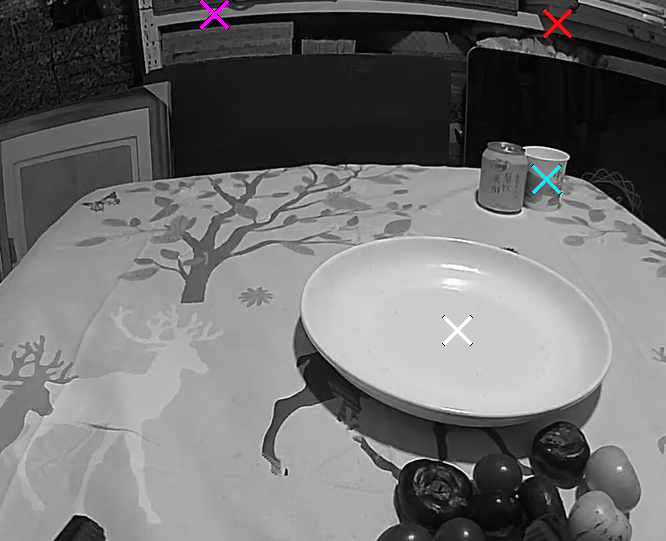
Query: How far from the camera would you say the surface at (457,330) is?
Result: 428 mm
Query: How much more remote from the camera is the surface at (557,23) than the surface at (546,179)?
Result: 705 mm
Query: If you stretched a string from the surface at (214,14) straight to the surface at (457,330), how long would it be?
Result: 1330 mm
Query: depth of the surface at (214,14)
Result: 1367 mm
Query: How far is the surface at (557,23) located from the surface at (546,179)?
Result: 1061 mm
